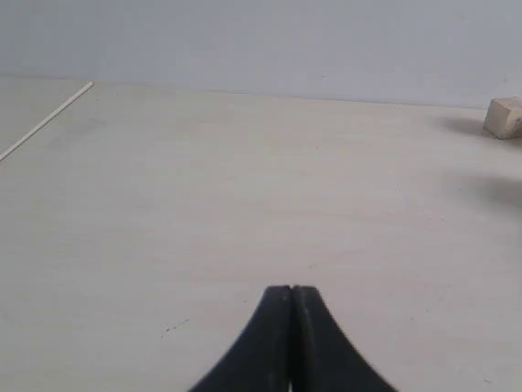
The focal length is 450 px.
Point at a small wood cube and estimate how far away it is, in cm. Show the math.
Position in the image: (508, 119)
Edges: (501, 139), (516, 97)
Span in the image = √((516 − 501)² + (139 − 97)²) = 45 px
Physical span ≈ 5.6 cm
Distance from the camera = focal length × physical span / span in the image = 450 × 5.6 / 45 = 56.0 cm
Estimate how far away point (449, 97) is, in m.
0.66
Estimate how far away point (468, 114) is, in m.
0.64
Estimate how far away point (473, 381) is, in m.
0.29
